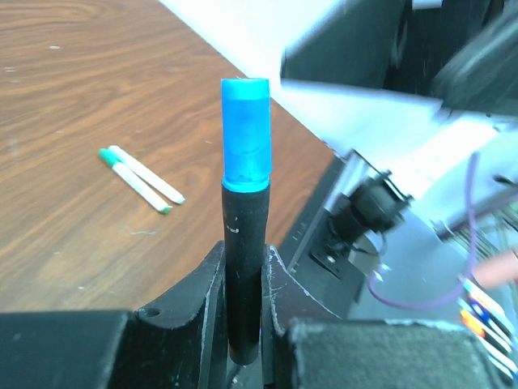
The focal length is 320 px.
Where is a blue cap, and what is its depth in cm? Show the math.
Position in the image: (245, 96)
Opposite edges: (245, 78), (247, 192)
Size in the image = sqrt((247 - 245)**2 + (192 - 78)**2) = 114 px
Real size ~ 3.4 cm
Depth = focal length * real size / size in the image = 320 * 3.4 / 114 = 9.5 cm
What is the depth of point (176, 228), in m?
0.426
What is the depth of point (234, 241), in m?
0.108
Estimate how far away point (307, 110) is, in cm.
81.3
